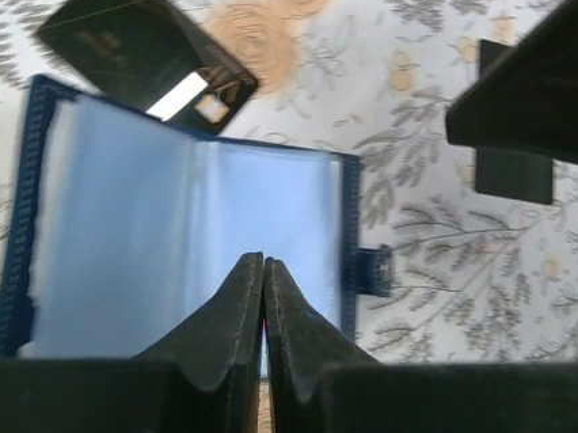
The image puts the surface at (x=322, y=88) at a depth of 25.4 centimeters.
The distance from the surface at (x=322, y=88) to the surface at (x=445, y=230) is 9.4 centimeters.
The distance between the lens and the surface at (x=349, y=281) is 24.1 centimeters.
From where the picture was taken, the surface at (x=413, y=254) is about 26.2 centimeters away.
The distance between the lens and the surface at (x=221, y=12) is 24.0 centimeters.
